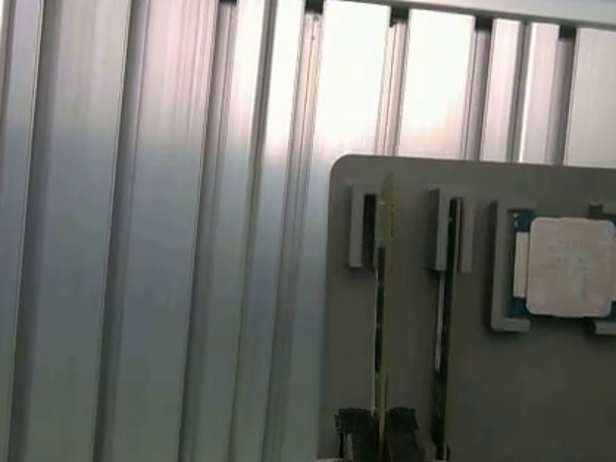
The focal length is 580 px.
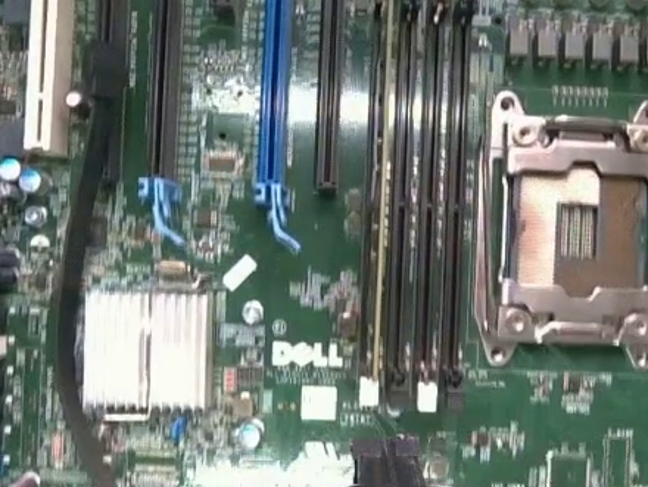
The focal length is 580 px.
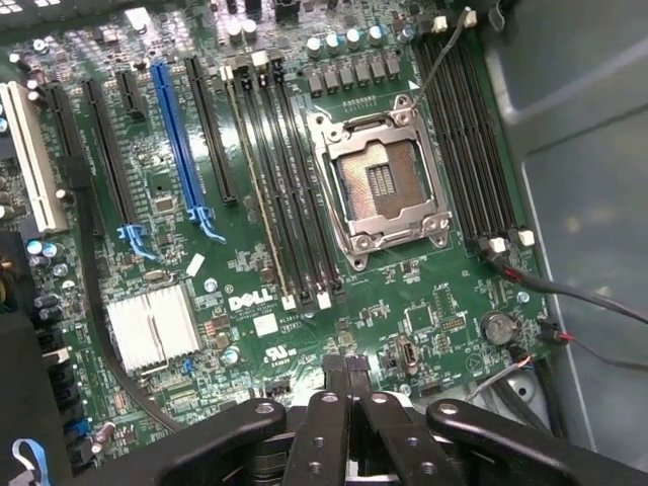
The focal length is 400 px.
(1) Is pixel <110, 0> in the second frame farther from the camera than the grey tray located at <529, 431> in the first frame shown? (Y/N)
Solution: N
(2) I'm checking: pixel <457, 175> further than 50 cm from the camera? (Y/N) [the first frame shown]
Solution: N
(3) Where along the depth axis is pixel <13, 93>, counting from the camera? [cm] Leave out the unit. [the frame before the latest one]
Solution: 22.4
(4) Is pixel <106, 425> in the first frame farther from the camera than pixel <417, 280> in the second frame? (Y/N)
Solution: Y
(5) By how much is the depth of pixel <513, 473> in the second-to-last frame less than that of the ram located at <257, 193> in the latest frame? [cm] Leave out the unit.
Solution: 3.3
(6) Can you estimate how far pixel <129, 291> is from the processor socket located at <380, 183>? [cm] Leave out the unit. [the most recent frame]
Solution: 17.0
